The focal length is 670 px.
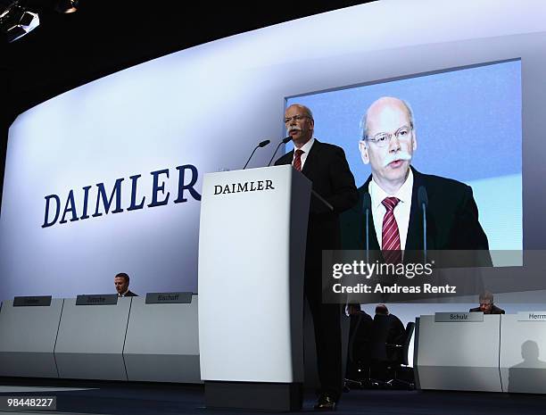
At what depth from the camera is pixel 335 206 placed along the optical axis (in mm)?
2730

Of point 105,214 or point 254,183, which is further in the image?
point 105,214

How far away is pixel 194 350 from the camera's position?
476 centimetres

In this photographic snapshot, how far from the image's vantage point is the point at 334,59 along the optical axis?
7.22 m

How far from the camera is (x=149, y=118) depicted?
8.41m

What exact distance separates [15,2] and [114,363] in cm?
398

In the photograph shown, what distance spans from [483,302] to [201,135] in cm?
388

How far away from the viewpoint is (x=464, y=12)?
6.62m

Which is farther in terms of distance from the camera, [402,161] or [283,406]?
[402,161]

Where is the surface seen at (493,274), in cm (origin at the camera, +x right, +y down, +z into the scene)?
(203, 62, 613)

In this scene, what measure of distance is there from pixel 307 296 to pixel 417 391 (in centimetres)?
301

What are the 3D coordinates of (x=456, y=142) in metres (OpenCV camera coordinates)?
(1.73, -0.61, 6.29)

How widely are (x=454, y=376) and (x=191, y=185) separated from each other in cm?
406

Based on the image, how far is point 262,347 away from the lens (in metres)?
2.41

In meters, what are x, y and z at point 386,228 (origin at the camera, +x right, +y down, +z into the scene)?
(1.11, 0.21, 6.50)

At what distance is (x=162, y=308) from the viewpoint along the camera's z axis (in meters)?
5.02

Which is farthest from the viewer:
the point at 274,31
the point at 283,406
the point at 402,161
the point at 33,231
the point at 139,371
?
the point at 33,231

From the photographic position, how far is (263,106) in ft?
24.9

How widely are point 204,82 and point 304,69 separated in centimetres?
136

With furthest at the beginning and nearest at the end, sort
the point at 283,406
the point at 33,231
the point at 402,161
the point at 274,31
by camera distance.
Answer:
the point at 33,231
the point at 274,31
the point at 402,161
the point at 283,406

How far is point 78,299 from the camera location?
5305 mm

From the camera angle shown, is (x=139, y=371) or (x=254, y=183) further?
(x=139, y=371)

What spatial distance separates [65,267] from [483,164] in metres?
5.48
